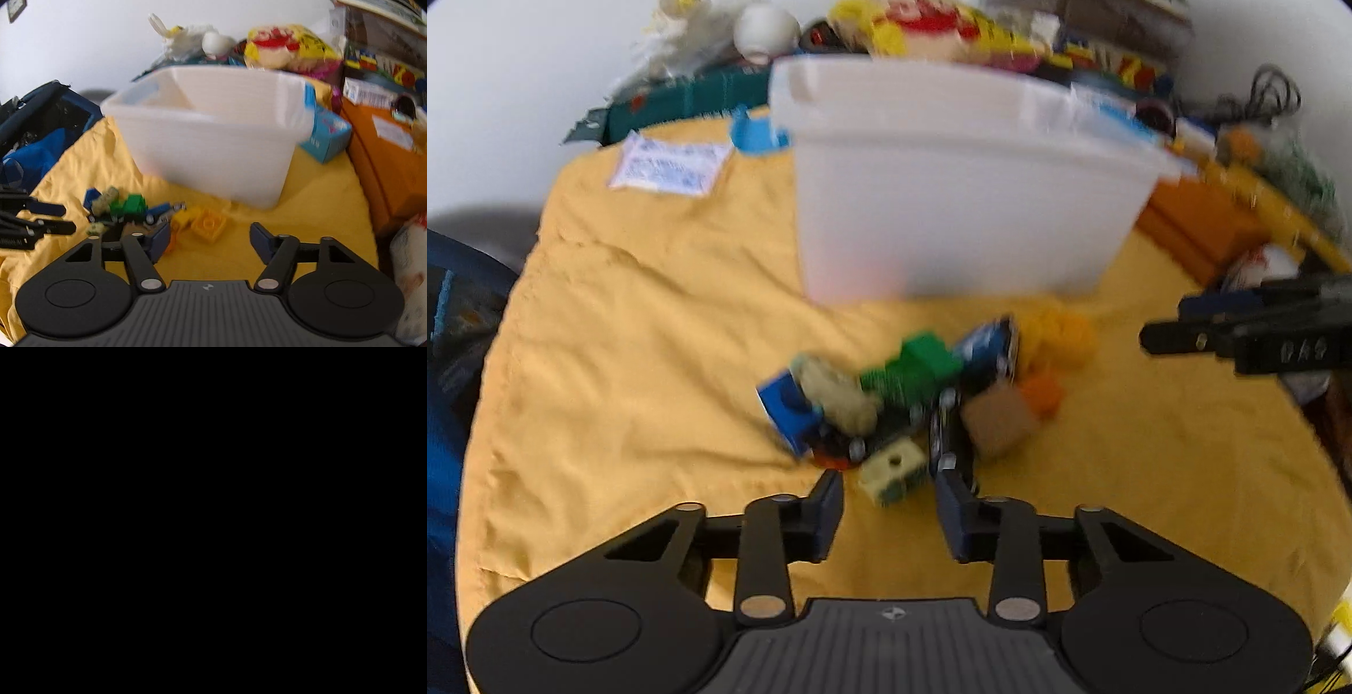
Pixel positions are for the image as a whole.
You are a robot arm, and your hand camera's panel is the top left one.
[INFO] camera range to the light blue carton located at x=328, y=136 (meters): 0.284
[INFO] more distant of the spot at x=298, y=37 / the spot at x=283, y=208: spot at x=298, y=37
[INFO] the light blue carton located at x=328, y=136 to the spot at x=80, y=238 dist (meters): 0.426
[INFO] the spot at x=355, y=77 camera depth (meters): 0.371
